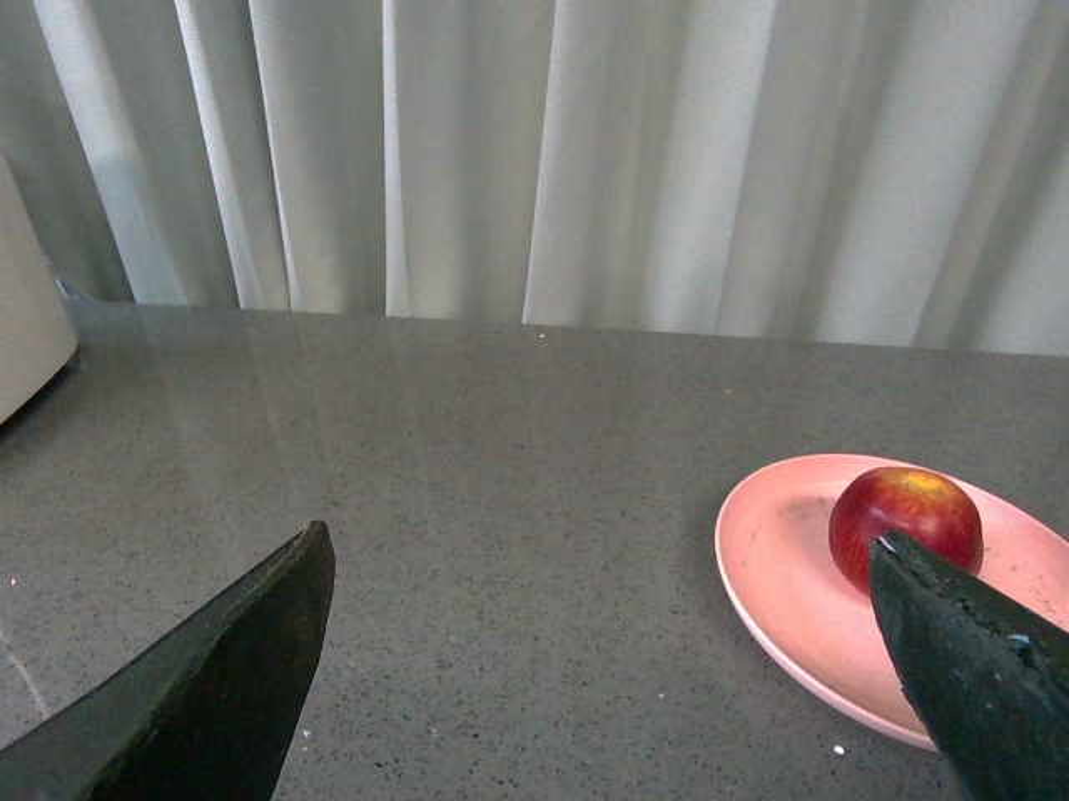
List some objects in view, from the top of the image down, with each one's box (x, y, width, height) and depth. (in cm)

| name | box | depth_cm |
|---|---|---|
| white curtain | [0, 0, 1069, 355] | 61.5 |
| pink plate | [715, 454, 354, 295] | 41.8 |
| red apple | [828, 467, 156, 127] | 36.4 |

